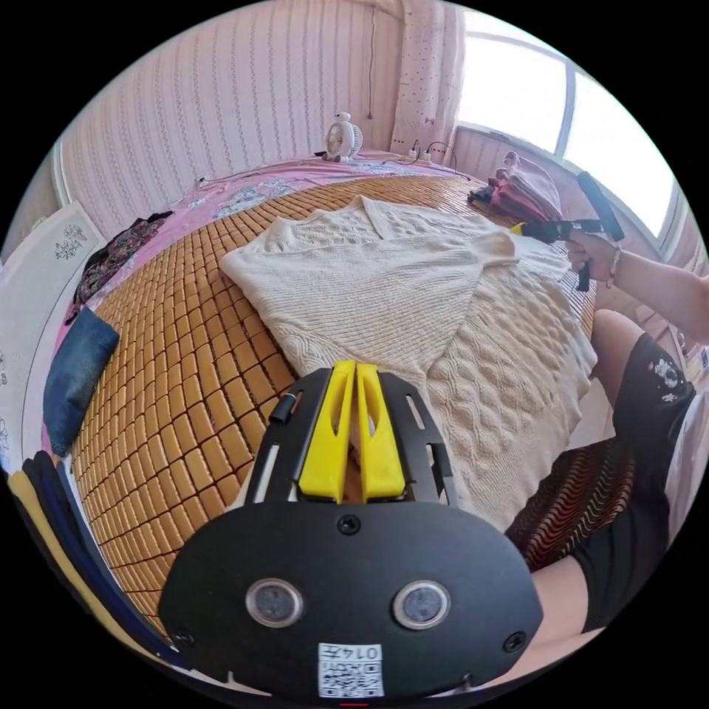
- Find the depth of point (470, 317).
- It's about 262 millimeters away.
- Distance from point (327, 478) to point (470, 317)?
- 281 millimeters or so.
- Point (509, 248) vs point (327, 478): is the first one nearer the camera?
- No.
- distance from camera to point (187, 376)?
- Roughly 227 millimeters.
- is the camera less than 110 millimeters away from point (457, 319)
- No.
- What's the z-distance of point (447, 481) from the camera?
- Roughly 62 millimeters from the viewpoint.
